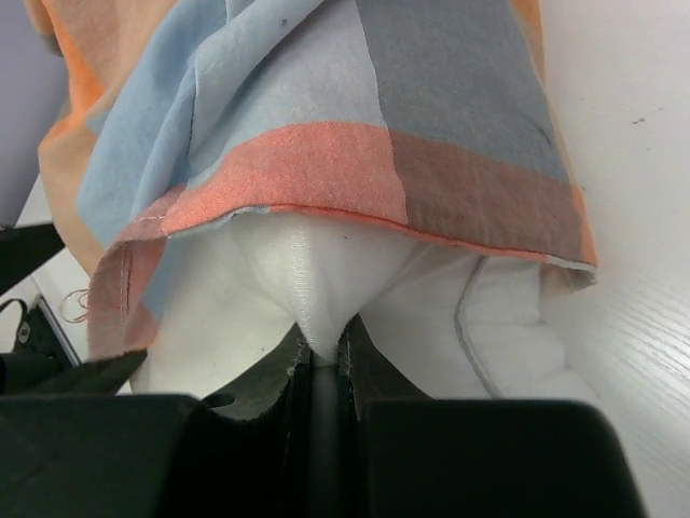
Operator: I need to know which of point 588,52 and point 28,147 is farther from the camera. Reply in plain English.
Robot: As for point 588,52 and point 28,147, the farther away is point 28,147.
Operator: Is point 621,180 in front of point 35,484, as seen from the camera?
Robot: no
Operator: What is the Euclidean distance between point 570,317 and point 28,147? Reply in plain English.
Robot: The 3D distance between point 570,317 and point 28,147 comes to 74.2 centimetres.
Operator: Compute the depth of point 617,283 in camera coordinates. Reply in plain English.
Robot: From where the picture was taken, point 617,283 is about 24.3 centimetres away.
Operator: What distance separates point 570,317 from the camera? Reply in plain English.
Robot: The range from the camera to point 570,317 is 25.1 centimetres.
Operator: Estimate the distance that separates point 670,355 and point 35,484. Reply in plain English.
Robot: A string stretched from point 670,355 to point 35,484 would measure 28.4 centimetres.
Operator: depth from camera for point 670,355
Reply in plain English.
Robot: From where the picture was taken, point 670,355 is about 22.8 centimetres away.
